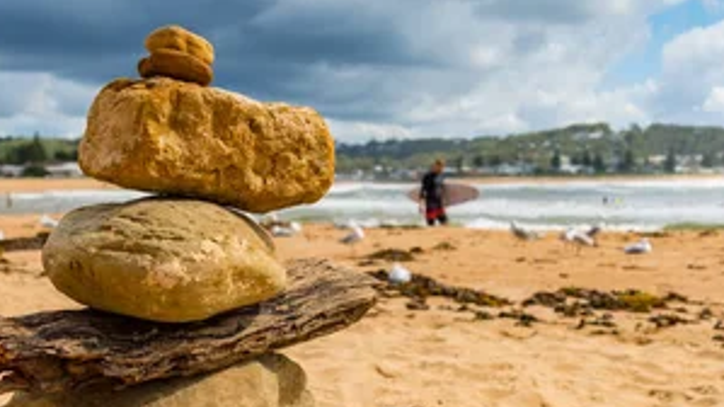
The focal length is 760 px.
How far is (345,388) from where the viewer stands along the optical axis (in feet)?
24.8

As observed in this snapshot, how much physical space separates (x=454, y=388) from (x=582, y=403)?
50.9 inches

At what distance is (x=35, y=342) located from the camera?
330cm

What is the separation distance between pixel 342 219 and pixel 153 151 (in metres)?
32.0

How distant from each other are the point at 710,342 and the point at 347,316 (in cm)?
725

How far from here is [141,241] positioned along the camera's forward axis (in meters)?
3.44

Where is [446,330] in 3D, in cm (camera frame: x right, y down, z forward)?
(119, 178, 1046)

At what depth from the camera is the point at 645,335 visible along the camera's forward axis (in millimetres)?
10162

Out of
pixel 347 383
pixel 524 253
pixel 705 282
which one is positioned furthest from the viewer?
pixel 524 253

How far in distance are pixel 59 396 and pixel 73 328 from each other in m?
0.37

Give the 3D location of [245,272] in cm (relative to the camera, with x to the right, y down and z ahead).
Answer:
(-57, 34, 374)

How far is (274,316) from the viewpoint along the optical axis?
3962mm

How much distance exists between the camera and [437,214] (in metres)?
26.0

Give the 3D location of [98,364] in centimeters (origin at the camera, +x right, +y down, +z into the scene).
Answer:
(-116, 71, 334)

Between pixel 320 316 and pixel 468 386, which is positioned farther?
pixel 468 386

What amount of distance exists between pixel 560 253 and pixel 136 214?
1773 cm

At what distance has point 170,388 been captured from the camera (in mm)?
3659

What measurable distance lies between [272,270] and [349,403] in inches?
142

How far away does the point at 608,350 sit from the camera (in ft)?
30.6

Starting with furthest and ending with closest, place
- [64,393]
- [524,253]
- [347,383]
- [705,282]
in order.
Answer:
[524,253]
[705,282]
[347,383]
[64,393]

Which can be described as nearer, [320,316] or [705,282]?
[320,316]

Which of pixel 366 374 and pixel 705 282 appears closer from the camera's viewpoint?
pixel 366 374

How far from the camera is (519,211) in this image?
4089 cm
